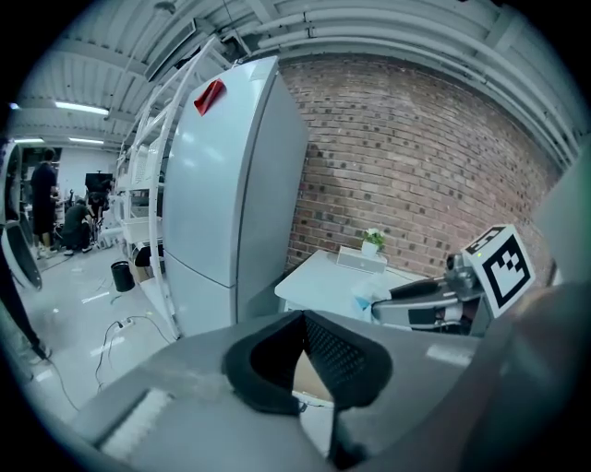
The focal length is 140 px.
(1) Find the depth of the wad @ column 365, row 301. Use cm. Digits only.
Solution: 14.8
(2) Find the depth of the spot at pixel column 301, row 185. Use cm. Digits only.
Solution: 88.6
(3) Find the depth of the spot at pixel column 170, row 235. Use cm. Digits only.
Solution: 49.7
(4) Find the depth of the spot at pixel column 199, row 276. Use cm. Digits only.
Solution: 45.5
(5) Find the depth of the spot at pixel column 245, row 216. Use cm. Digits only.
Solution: 43.4
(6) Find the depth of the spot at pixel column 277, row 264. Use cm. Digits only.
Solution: 80.5
